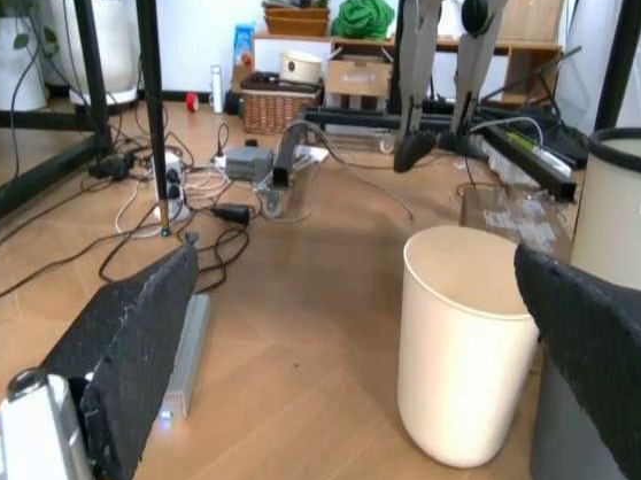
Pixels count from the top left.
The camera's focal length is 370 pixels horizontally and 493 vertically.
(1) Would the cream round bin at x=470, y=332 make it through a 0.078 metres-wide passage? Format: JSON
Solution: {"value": false}
